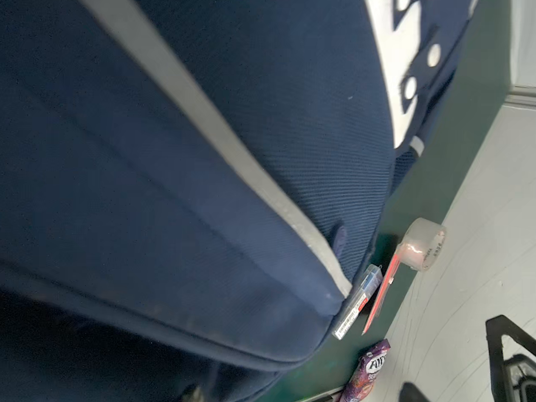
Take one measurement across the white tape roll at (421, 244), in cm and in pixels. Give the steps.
True size ≈ 8.9 cm
Edge pixels: (410, 266), (432, 222)
Size in the image = √((432 - 410)² + (266 - 222)²) = 49 px
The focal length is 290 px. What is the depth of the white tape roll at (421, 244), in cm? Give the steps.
Distance = focal length · true size / size in the image = 290 · 8.9 / 49 = 52.7 cm
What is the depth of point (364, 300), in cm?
47.6
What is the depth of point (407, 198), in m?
0.474
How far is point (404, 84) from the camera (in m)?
0.184
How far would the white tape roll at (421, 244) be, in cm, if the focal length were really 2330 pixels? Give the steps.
Distance = focal length · true size / size in the image = 2330 · 8.9 / 49 = 423.2 cm
